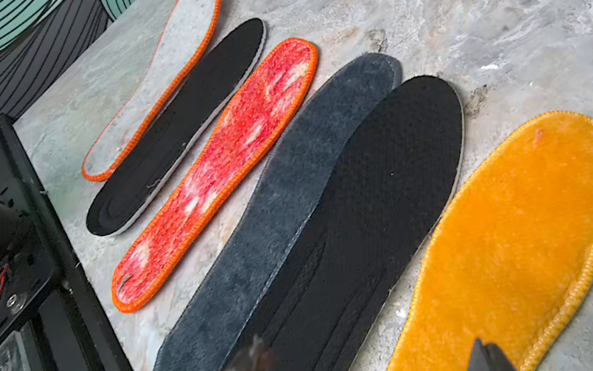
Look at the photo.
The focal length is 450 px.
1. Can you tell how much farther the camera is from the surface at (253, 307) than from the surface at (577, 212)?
approximately 3.1 inches
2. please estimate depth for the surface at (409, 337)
approximately 8.7 inches
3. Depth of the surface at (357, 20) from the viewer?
approximately 15.1 inches
